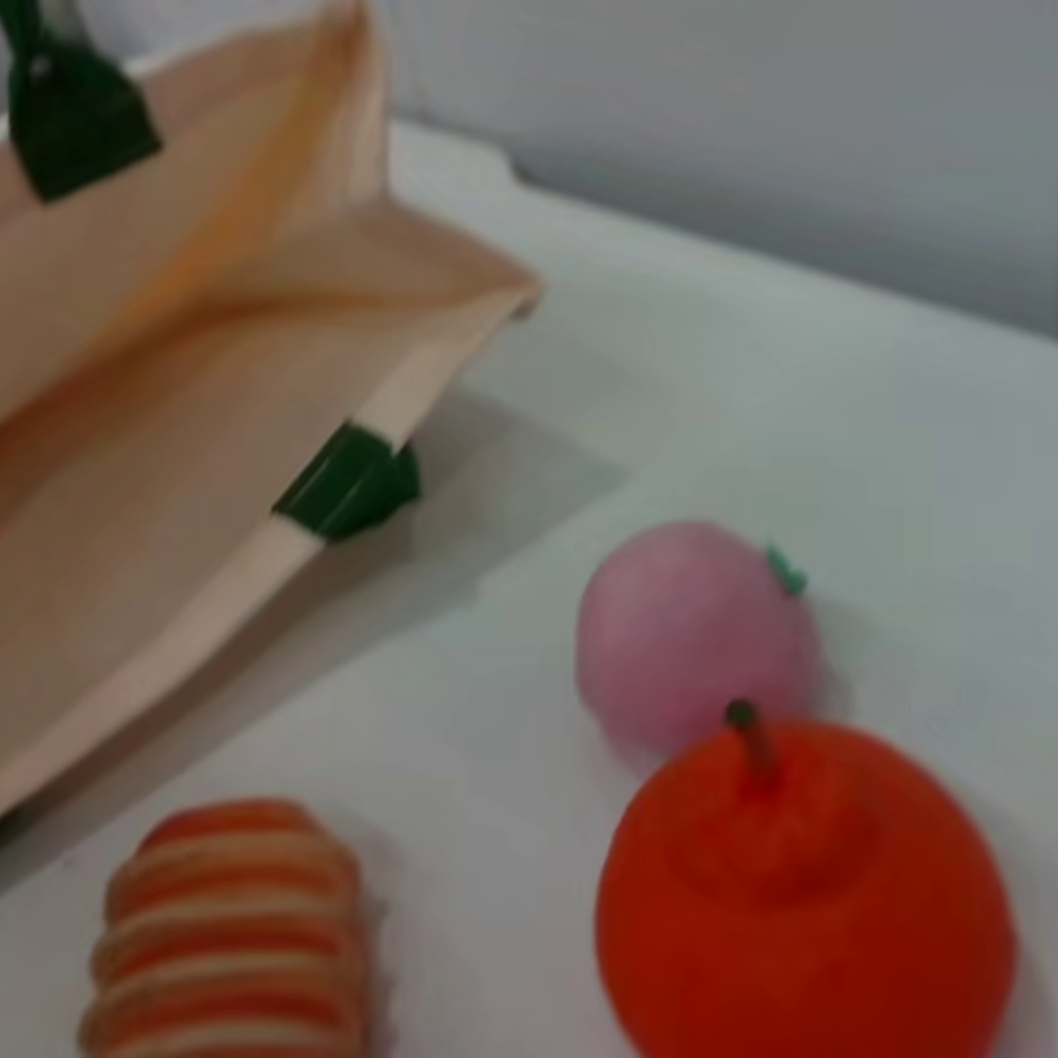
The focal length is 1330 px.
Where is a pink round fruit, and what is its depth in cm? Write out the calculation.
Location: (693, 633)
Edges: (576, 669), (803, 597)
Size in pixels = sqrt((803 - 576)**2 + (669 - 597)**2) = 238 px
Physical size ~ 6.1 cm
Depth = focal length * physical size / size in pixels = 1330 * 6.1 / 238 = 34.1 cm
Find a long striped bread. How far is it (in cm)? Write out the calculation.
Location: (230, 926)
Edges: (104, 927), (366, 927)
Size in pixels = 366 - 104 = 262 px
Physical size ~ 5.9 cm
Depth = focal length * physical size / size in pixels = 1330 * 5.9 / 262 = 30.0 cm
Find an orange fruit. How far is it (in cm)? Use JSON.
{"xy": [803, 904], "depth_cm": 24.7}
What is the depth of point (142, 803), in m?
0.39
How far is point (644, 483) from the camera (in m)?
0.45
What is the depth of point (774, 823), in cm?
25.0
